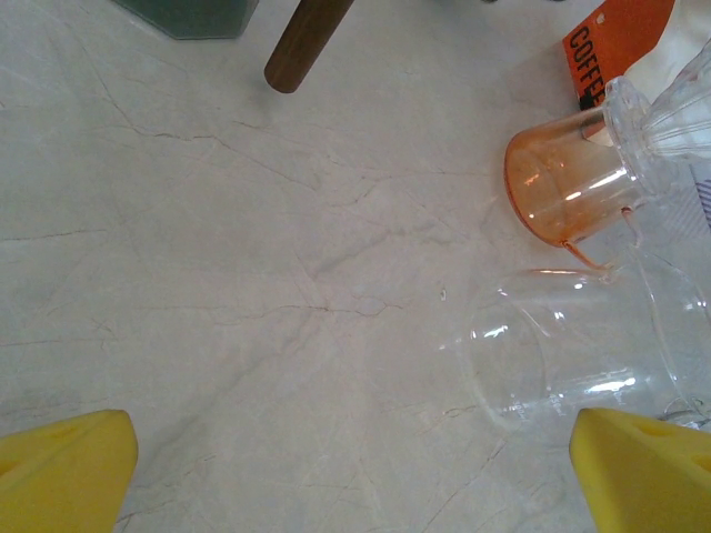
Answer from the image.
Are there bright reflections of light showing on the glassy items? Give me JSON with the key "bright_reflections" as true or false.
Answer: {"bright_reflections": true}
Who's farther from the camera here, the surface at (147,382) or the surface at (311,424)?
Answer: The surface at (311,424)
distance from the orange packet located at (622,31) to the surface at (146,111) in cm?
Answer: 48.2 centimetres
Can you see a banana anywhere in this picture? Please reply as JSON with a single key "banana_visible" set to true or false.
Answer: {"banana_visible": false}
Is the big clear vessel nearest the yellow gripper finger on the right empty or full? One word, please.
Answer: Empty
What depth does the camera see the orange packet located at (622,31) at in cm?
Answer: 44.6 centimetres
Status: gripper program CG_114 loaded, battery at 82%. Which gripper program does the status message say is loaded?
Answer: Program CG_114
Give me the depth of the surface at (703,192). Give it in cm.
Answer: 70.3 centimetres
